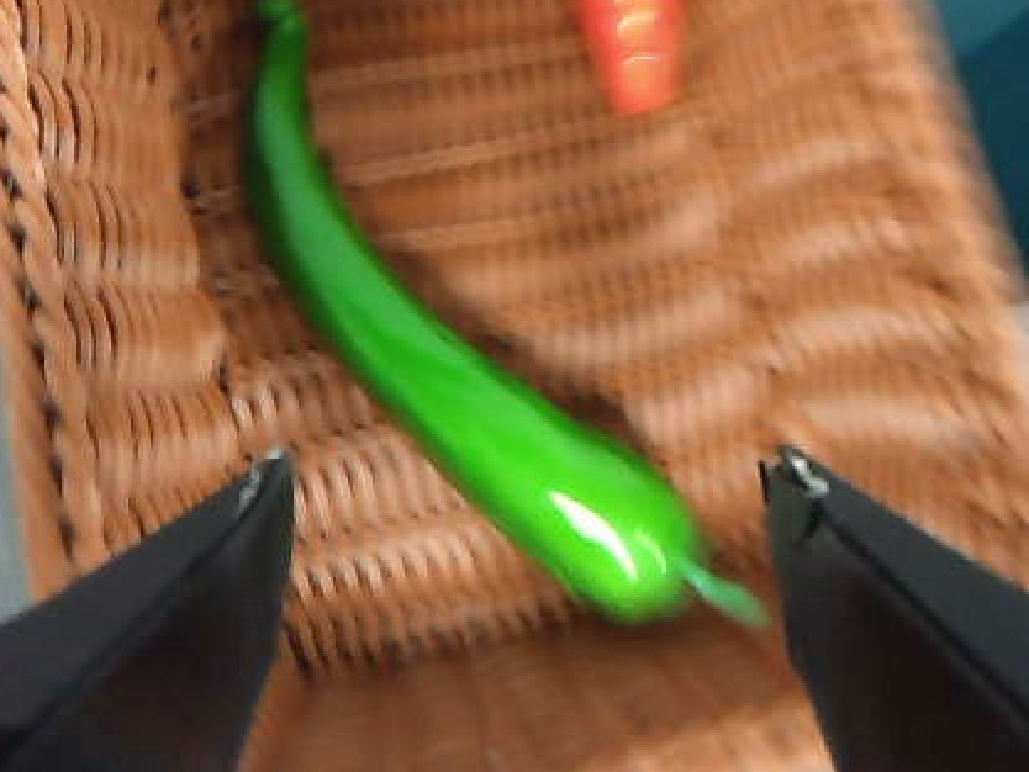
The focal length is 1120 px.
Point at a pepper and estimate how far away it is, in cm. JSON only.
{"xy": [561, 484], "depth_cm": 23.2}
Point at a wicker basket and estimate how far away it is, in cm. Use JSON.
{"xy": [739, 272], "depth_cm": 28.3}
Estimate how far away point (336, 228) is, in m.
0.255
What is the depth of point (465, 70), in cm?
28.8
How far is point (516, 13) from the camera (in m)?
0.295
